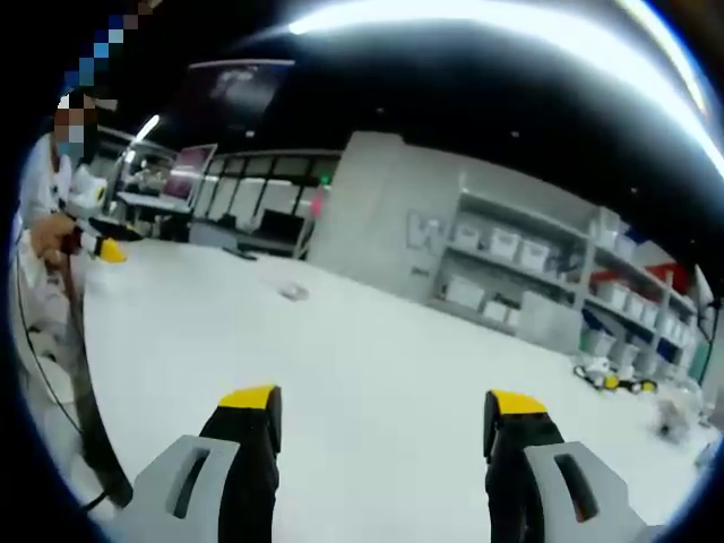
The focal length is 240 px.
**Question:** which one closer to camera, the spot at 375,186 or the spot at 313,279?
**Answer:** the spot at 313,279

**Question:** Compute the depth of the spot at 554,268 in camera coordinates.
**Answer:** 235 cm

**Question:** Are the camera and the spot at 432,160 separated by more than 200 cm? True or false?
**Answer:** true

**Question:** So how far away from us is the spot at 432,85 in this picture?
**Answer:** 188 cm

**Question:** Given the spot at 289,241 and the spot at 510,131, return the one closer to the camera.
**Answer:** the spot at 510,131

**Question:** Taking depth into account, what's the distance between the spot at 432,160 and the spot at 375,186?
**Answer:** 86 cm

